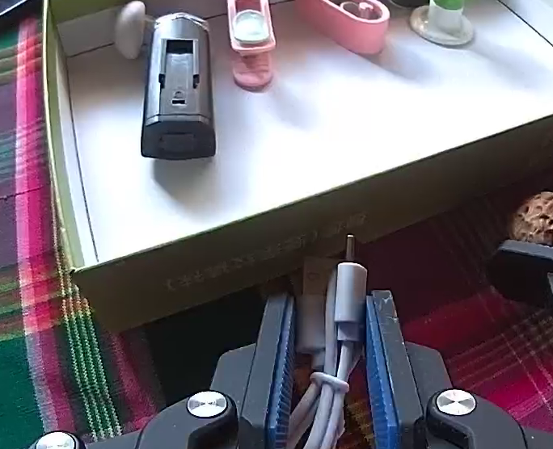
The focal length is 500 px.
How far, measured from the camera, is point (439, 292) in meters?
0.150

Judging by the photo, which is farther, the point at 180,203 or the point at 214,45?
the point at 214,45

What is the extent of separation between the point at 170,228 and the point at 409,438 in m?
0.108

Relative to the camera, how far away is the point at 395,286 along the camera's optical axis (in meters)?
0.151

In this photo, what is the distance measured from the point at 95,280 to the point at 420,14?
0.656 feet

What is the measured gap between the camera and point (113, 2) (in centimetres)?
20.2

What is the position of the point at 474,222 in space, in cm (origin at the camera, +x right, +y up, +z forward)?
(6.8, 0.0, 16.3)

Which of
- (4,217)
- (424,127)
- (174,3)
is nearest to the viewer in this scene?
(4,217)

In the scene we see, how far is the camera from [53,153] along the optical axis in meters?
0.137

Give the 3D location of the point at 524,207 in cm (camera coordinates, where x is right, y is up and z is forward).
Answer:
(7.5, 0.4, 13.9)

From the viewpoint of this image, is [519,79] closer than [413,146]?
No

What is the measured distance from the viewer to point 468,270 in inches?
6.03

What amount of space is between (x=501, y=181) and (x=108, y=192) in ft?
0.460

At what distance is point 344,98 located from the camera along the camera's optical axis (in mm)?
197

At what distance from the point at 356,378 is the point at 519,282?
0.053 m

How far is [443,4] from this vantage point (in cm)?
20.9

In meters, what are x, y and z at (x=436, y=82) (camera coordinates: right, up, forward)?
(0.070, 0.062, 0.203)

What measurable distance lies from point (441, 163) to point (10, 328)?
0.469 feet

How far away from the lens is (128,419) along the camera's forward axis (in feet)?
0.422

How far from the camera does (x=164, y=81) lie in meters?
0.171

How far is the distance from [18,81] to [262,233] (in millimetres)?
161

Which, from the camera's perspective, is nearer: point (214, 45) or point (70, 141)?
point (70, 141)

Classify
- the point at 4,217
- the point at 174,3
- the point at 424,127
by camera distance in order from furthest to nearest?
the point at 174,3, the point at 424,127, the point at 4,217
